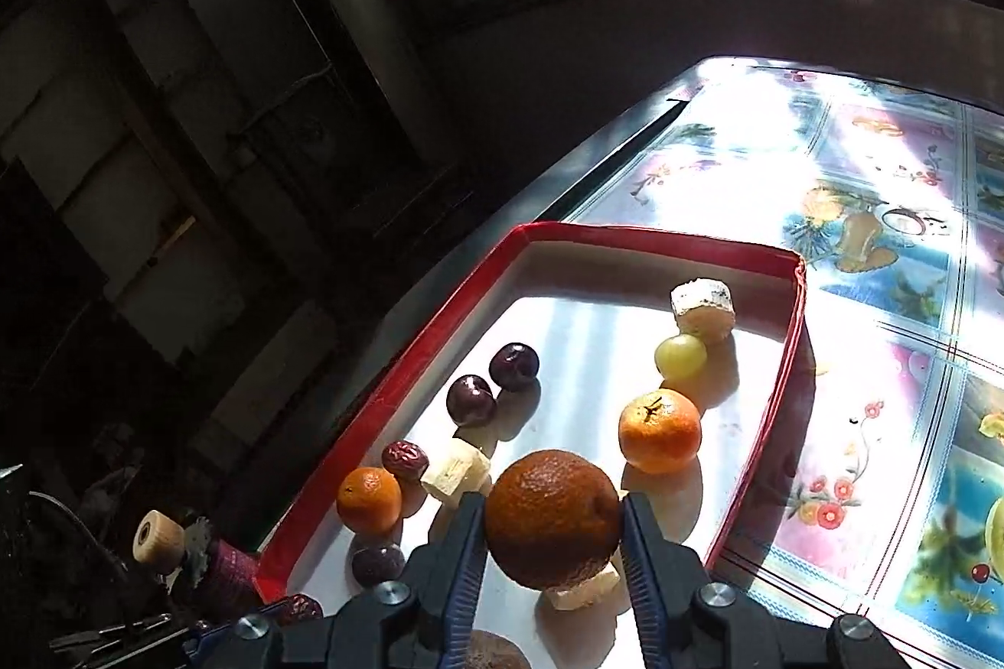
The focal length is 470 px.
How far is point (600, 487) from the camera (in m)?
0.109
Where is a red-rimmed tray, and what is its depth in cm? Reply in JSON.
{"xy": [579, 293], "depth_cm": 29.7}
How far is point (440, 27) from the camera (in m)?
1.442
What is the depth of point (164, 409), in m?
1.338
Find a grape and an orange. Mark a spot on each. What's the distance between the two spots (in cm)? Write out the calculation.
Grape: pixel (681, 355), depth ≈ 21.6 cm
Orange: pixel (660, 424), depth ≈ 18.4 cm
Gap across the image ≈ 3.5 cm
Depth gap = 21.6 - 18.4 = 3.2 cm
Straight-line distance = √(gap across the image² + depth gap²) = √(3.5² + 3.2²) = 4.7 cm
